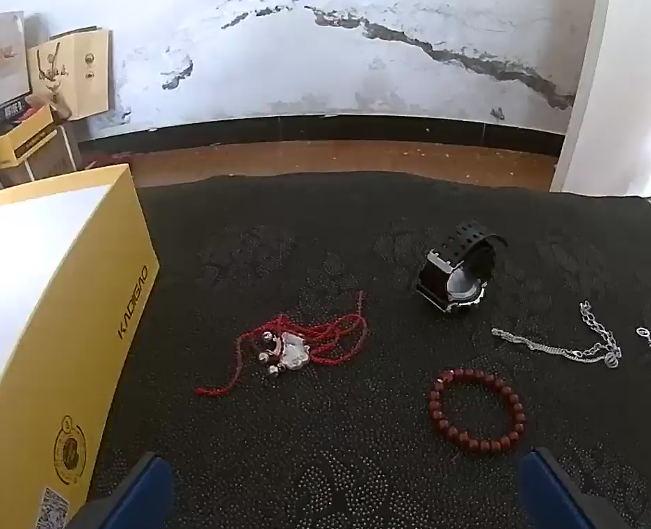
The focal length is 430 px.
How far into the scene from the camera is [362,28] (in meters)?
1.359

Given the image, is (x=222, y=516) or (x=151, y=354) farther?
(x=151, y=354)

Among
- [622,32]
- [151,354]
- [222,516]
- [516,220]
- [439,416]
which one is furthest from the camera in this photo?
[622,32]

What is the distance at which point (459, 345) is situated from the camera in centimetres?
30.2

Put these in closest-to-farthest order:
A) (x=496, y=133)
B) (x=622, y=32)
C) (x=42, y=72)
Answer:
(x=622, y=32) → (x=42, y=72) → (x=496, y=133)

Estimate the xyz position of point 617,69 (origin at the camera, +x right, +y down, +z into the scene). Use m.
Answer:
(0.810, -0.599, 0.918)

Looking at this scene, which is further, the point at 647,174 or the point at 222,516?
the point at 647,174

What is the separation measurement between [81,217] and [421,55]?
4.661 ft

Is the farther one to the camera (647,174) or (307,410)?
(647,174)

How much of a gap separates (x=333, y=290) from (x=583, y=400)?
0.215 metres

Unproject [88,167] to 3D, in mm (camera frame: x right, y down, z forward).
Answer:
(-876, -390, 1394)

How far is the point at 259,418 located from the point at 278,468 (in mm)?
38

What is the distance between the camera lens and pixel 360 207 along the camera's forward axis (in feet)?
1.451

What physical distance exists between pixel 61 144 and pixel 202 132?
562 millimetres

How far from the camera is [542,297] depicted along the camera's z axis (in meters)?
0.339

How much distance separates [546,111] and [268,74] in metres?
1.097

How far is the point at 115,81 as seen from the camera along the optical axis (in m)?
1.447

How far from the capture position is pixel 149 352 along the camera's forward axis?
30.2 cm

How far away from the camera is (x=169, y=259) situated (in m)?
0.385

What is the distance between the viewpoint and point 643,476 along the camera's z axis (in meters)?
0.206

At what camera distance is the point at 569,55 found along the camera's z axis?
1.333 meters

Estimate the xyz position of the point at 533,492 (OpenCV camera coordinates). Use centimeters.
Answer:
(5.4, 5.7, 8.8)

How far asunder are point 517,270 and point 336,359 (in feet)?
0.637
